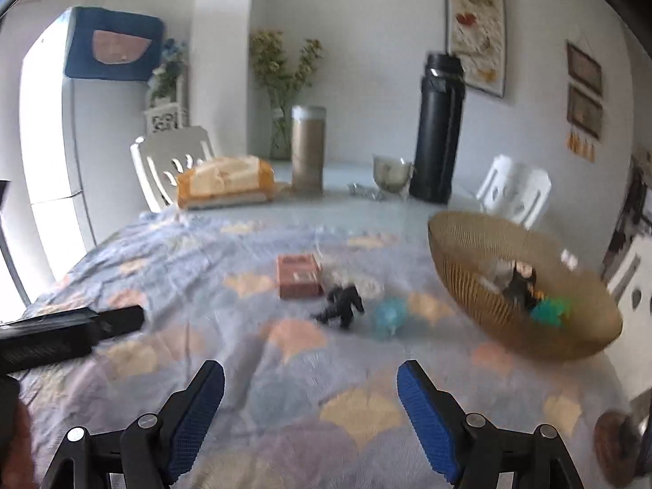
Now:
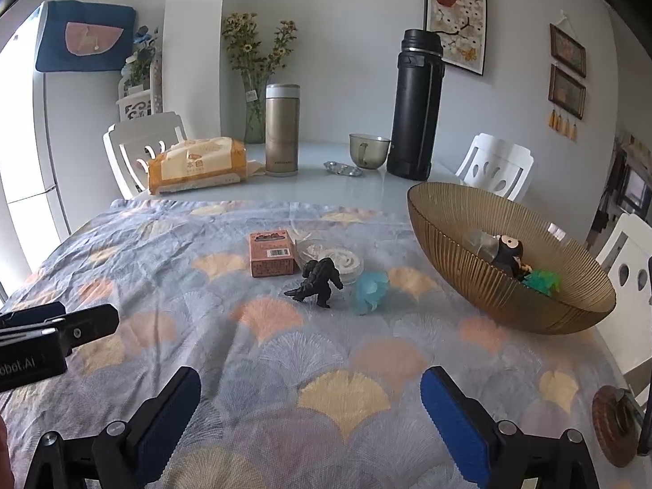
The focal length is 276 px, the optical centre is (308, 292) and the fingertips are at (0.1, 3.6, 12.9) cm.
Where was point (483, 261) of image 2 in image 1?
[496, 289]
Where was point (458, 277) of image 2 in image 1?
[472, 305]
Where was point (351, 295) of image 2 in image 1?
[372, 320]
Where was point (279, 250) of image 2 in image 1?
[305, 273]
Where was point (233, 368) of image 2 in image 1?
[261, 383]
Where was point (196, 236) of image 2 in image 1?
[226, 255]
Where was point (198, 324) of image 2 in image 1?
[228, 340]
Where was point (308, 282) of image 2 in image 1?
[332, 305]
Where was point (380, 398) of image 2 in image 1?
[394, 416]
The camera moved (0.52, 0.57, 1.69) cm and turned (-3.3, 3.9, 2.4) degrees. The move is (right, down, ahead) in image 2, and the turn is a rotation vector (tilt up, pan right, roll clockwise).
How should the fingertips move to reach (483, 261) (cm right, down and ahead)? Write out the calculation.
Match in image 1: (496, 289)
Lens distortion: too large to triangulate
Estimated depth ~ 15.6 cm
Right of the camera ~ 11.7 cm
Down from the camera ~ -2.0 cm
Offset = (right, down, depth) - fingertips = (11.7, -2.0, 15.6) - (0.1, 3.6, 12.9) = (11.6, -5.6, 2.7) cm
Between the fingers? no
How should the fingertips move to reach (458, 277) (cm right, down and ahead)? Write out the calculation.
Match in image 1: (472, 305)
Lens distortion: too large to triangulate
Estimated depth ~ 19.0 cm
Right of the camera ~ 11.6 cm
Down from the camera ~ -1.1 cm
Offset = (right, down, depth) - fingertips = (11.6, -1.1, 19.0) - (0.1, 3.6, 12.9) = (11.5, -4.7, 6.1) cm
Between the fingers? no
